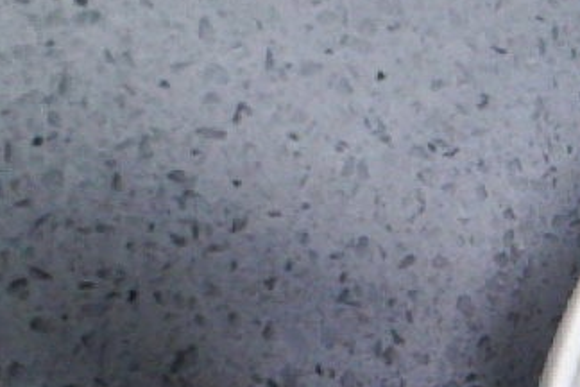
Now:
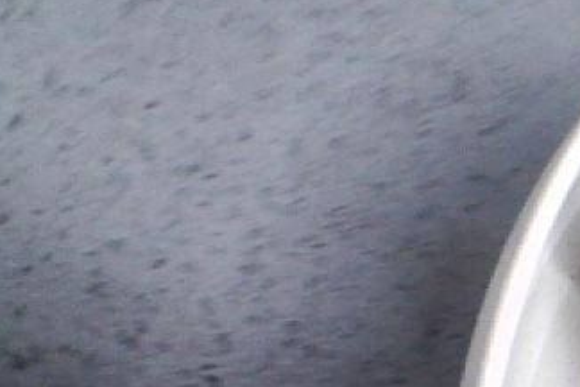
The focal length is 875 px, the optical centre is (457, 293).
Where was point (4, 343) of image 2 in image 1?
[252, 370]
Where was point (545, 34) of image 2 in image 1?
out of view
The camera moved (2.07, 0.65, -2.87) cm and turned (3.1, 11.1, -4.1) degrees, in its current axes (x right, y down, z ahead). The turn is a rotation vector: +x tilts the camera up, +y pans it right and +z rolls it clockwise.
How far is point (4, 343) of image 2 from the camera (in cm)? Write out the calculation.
Same point in image 1: (252, 370)
Lens distortion: small
Without the rotation = (252, 370) rotated by (-3.1, -11.1, 4.1) degrees = (53, 403)
Shift in y = 403 - 343 = 60 px
Pixels from centre = 403 - 293 = 110 px
Depth = (focal length × move down - pixels from centre × move ahead) / shift = (875 × 0.65 - 110 × (-2.87)) / 60 = (568.75 - (-315.7)) / 60 = 884.45 / 60 = 14.7 cm
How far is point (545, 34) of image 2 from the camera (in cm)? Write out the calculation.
Same point in image 1: out of view, so can't triangulate
Depth by eye ≈ 23.4 cm
